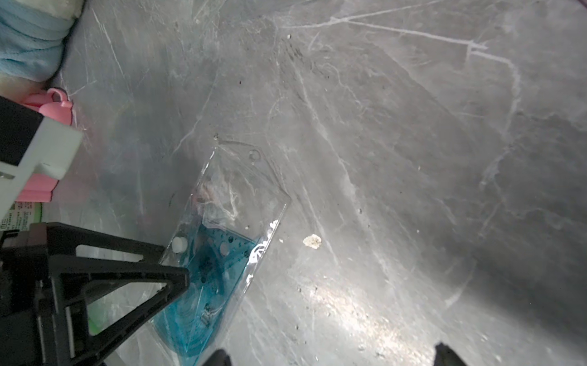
(1) Determine whether the spot at (252,143) is positioned at a distance of less than 500 mm from the camera.
Solution: yep
(2) Determine whether the spot at (308,245) is positioned at a distance of less than 100 mm from the camera.
Solution: nope
(3) Determine whether the spot at (209,207) is positioned at a distance of less than 130 mm from the camera.
Solution: nope
